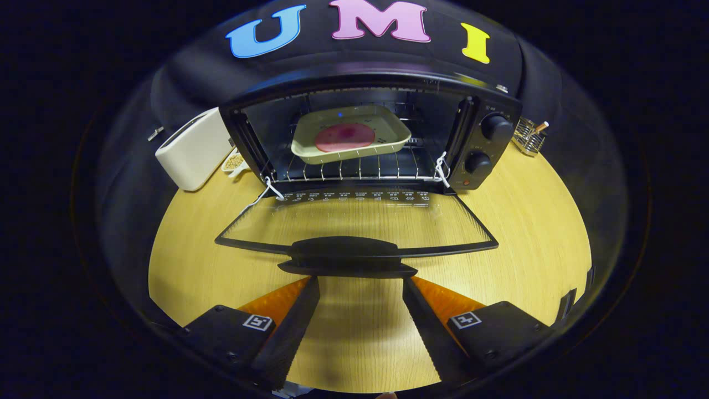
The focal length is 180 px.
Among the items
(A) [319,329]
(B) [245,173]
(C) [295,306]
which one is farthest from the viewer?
(B) [245,173]

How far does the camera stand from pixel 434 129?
224 mm

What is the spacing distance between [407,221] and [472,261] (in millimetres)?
107

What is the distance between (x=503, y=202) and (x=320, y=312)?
329 mm

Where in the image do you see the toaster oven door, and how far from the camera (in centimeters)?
(354, 221), 23.0 centimeters

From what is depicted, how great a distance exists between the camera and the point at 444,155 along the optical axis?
0.651 feet

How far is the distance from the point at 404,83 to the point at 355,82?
4.2 centimetres

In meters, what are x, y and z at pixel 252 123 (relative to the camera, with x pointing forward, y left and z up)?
(0.164, 0.125, 0.112)

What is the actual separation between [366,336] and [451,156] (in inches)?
10.04

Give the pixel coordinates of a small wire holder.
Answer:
(529, 138)

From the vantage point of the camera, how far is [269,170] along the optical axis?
222 mm

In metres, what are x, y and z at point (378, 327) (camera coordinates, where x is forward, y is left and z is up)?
(0.152, -0.020, -0.147)

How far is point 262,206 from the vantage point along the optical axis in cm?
24.9

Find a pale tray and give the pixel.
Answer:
(352, 138)

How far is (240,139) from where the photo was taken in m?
0.16

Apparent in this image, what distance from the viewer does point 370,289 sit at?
180 millimetres

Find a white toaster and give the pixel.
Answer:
[194,149]

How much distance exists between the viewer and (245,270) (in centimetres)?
19.6

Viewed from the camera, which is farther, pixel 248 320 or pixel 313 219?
pixel 313 219

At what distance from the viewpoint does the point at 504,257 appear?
0.599 feet

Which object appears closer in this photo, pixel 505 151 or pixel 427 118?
pixel 427 118
